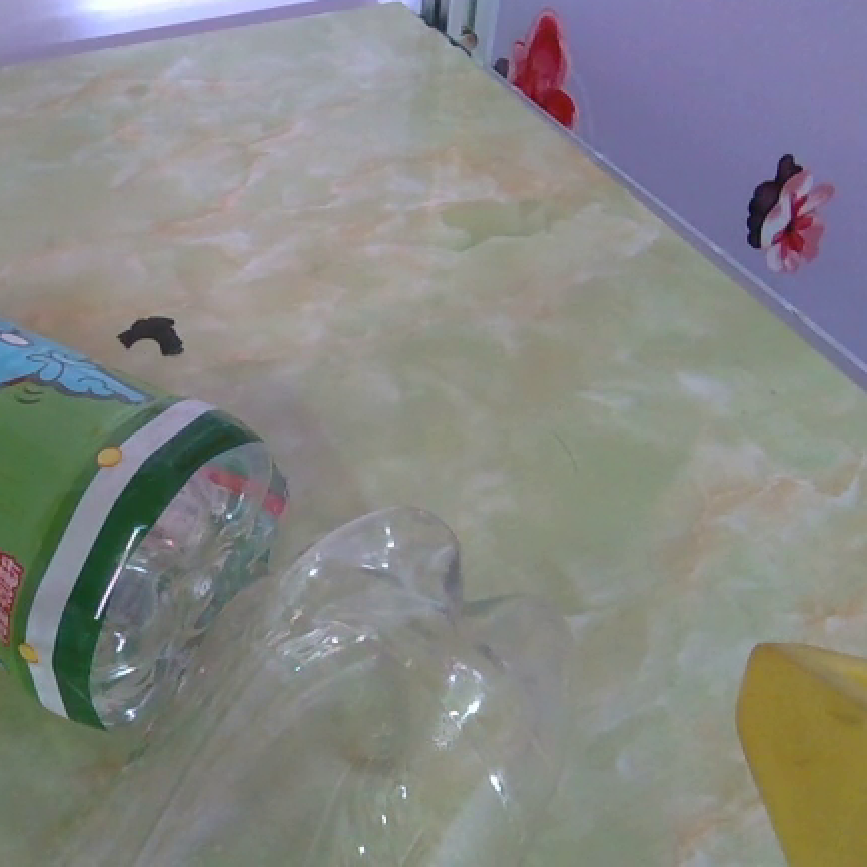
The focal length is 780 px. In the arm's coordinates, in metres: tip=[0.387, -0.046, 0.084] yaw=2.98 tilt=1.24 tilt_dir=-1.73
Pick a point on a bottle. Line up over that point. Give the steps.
Bottle: at (71, 515)
Spot straight below the gripper: (355, 866)
Gap right in the picture ≈ -0.045 m
Gap up in the picture ≈ 0.035 m
Picture right, in the arm's axes = (cos(yaw), sin(yaw)) = (cos(2.98), sin(2.98)) = (-0.987, 0.161)
Picture up, in the arm's axes = (-sin(yaw), cos(yaw)) = (-0.161, -0.987)
Move = gap right * picture right + gap up * picture up = -0.045 * (-0.987, 0.161) + 0.035 * (-0.161, -0.987) = (0.039, -0.042) m
New position = tip + move = (0.387, -0.046) + (0.039, -0.042) = (0.426, -0.088) m
Length of the move = sqrt(0.039^2 + (-0.042)^2) = 0.057 m
Lined up already (within 0.02 m)? 0.057 >= 0.02, so no
